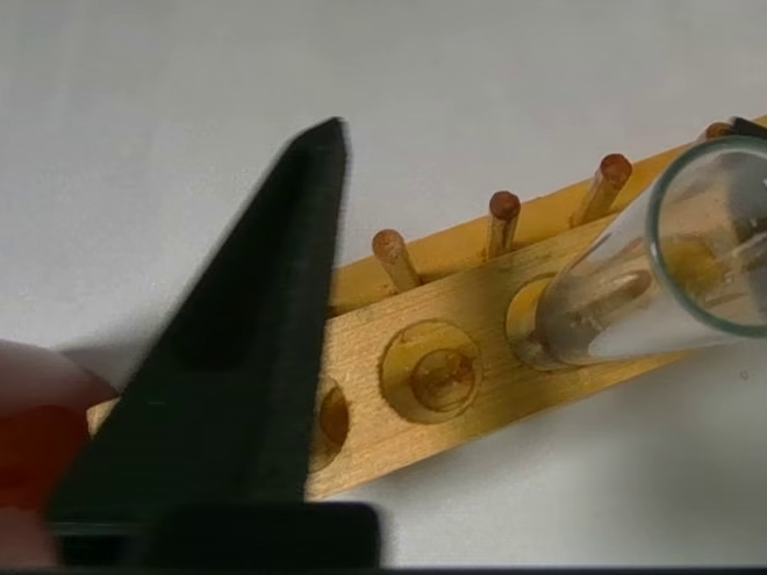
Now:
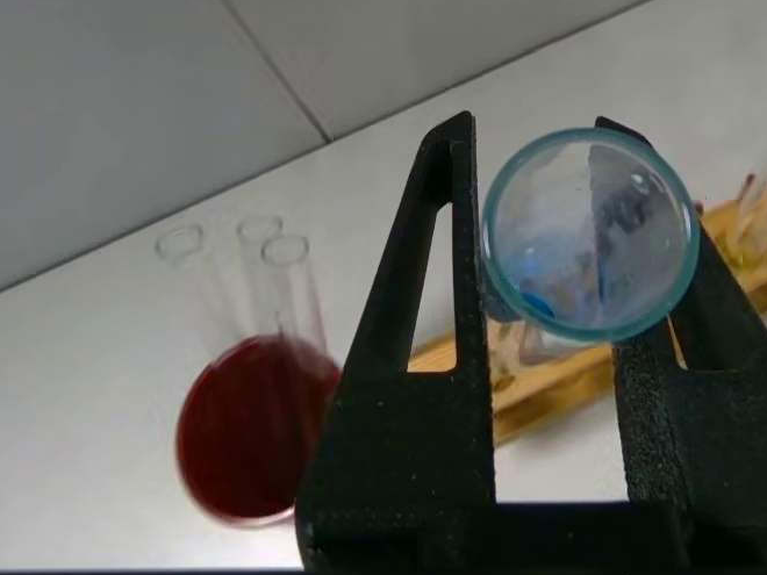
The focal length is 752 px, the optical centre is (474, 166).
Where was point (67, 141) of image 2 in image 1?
out of view
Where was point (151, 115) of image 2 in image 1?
out of view
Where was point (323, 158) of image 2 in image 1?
out of view
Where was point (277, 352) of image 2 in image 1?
out of view
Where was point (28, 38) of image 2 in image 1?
out of view
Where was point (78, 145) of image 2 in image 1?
out of view
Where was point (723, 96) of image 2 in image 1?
out of view
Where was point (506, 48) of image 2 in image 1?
out of view
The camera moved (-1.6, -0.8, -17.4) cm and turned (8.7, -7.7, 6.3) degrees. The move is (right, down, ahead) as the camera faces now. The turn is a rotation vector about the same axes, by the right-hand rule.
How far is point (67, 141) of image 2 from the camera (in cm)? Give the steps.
In image 1: out of view, so can't triangulate
Depth by eye ~ 41.1 cm
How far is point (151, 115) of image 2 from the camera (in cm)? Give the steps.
In image 1: out of view, so can't triangulate
Depth by eye ~ 42.0 cm
